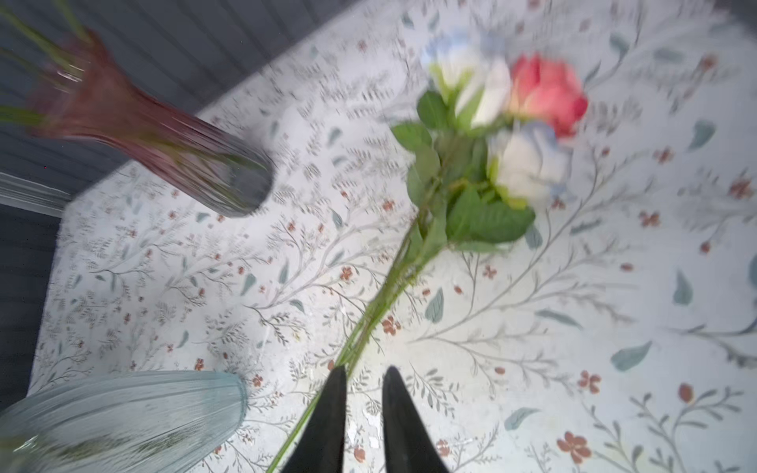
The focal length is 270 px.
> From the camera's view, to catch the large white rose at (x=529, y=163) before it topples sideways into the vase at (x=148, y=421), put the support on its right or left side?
Left.
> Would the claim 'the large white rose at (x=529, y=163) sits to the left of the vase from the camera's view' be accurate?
No.
